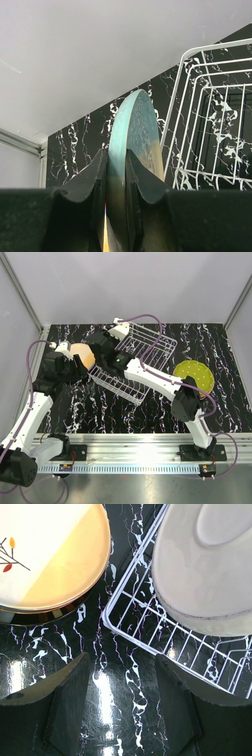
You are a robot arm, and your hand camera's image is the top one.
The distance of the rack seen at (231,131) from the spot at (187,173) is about 12 cm.
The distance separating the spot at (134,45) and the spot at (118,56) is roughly 5 cm.
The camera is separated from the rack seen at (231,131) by 40 cm.
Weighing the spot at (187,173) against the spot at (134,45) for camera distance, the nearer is the spot at (187,173).
